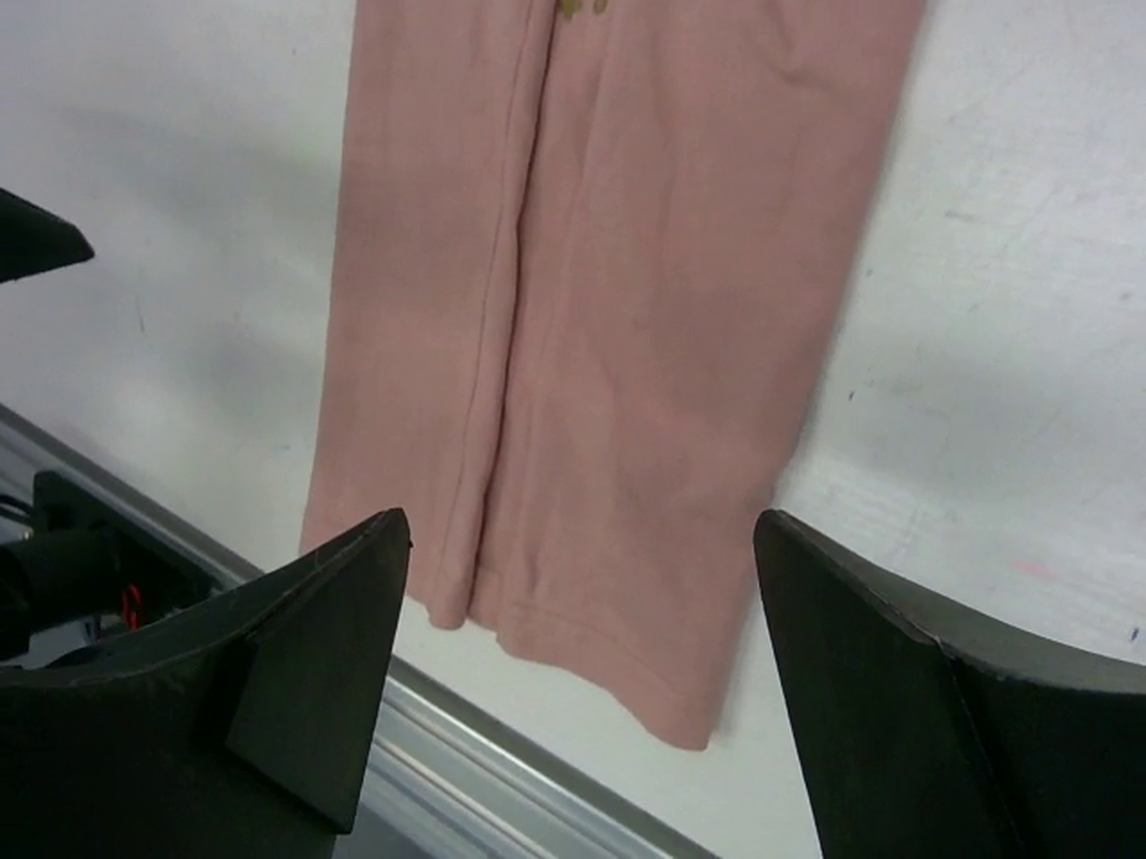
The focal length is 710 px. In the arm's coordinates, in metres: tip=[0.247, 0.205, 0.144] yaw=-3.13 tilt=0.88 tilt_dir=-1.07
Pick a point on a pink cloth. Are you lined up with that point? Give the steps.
Pink cloth: at (602, 210)
Spot straight below the gripper: (761, 446)
Gap right in the image ~ -0.064 m
Gap up in the image ~ 0.091 m
Image right, in the arm's axes = (cos(yaw), sin(yaw)) = (cos(-3.13), sin(-3.13)) = (-1.000, -0.012)
Image up, in the arm's axes = (-sin(yaw), cos(yaw)) = (0.012, -1.000)
Move = gap right * image right + gap up * image up = -0.064 * (-1.000, -0.012) + 0.091 * (0.012, -1.000) = (0.065, -0.090) m
New position = tip + move = (0.247, 0.205) + (0.065, -0.090) = (0.312, 0.115) m
Distance to move = sqrt(0.065**2 + (-0.090)**2) = 0.111 m
Lined up (within 0.02 m)? 0.111 >= 0.02, so no
